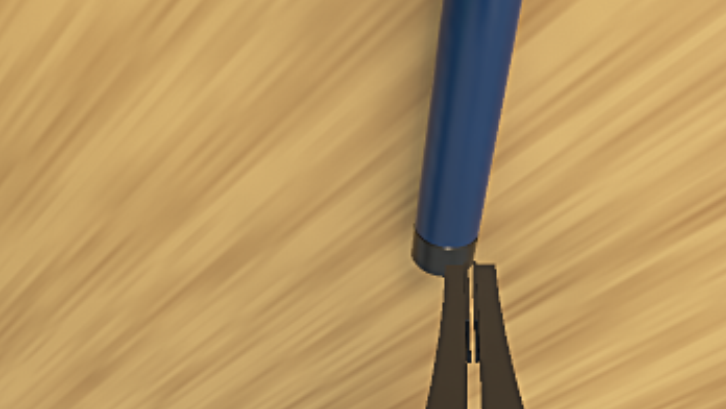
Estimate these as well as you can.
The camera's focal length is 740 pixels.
Range to the marker @ (x=472, y=65)? Round it.
=> 17 centimeters
What distance separates the surface at (x=111, y=211) from the marker @ (x=472, y=65)? Round it.
=> 14 centimeters
Please determine whether the surface at (x=111, y=211) is closer to the camera than the surface at (x=670, y=124).
=> Nope
Camera-wise, the surface at (x=192, y=1) or the surface at (x=226, y=362), which is closer?
=> The surface at (x=192, y=1)
Is the surface at (x=74, y=195) farther from the camera than the surface at (x=695, y=213)?
=> Yep
